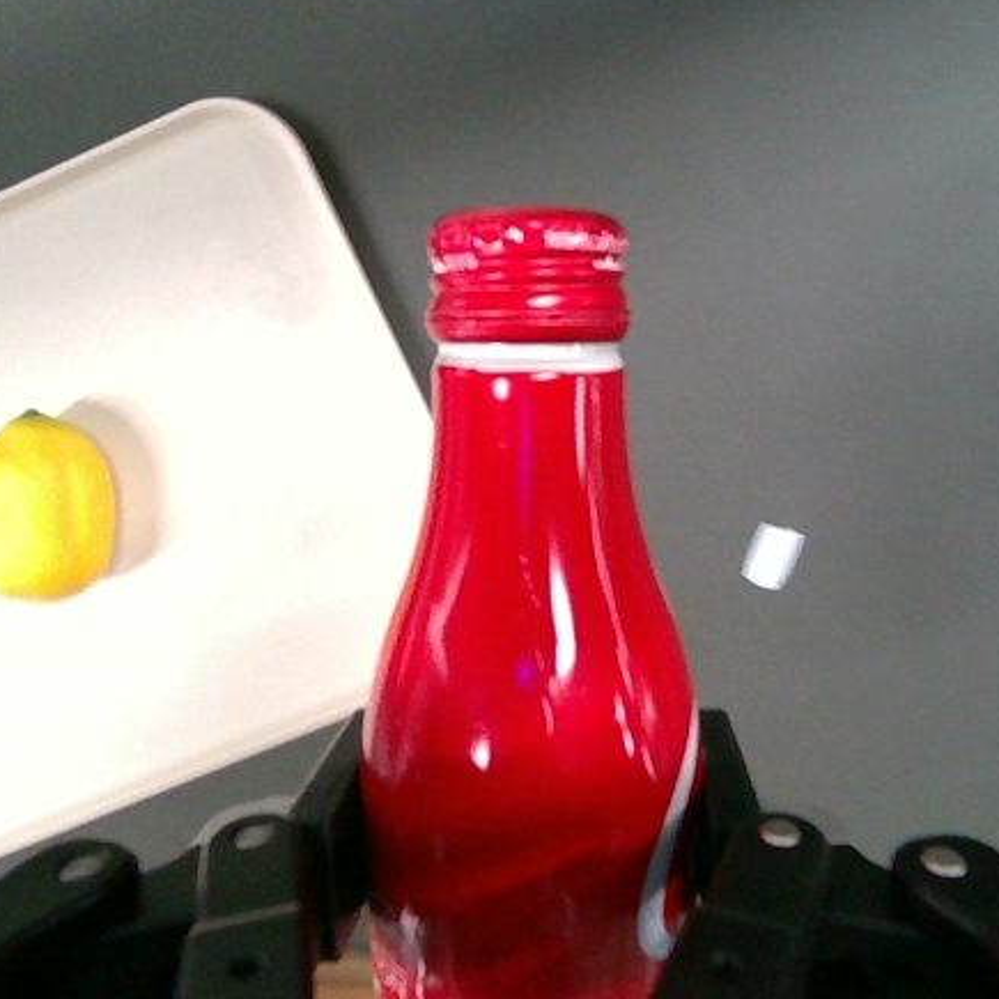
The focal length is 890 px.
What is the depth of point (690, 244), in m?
0.375
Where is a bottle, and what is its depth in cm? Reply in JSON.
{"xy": [531, 768], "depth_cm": 11.1}
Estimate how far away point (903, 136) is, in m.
0.367
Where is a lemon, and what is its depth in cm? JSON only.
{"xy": [40, 488], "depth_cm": 34.5}
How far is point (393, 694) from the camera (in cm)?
12.0
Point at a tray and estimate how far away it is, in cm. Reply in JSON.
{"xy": [164, 292], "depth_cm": 37.1}
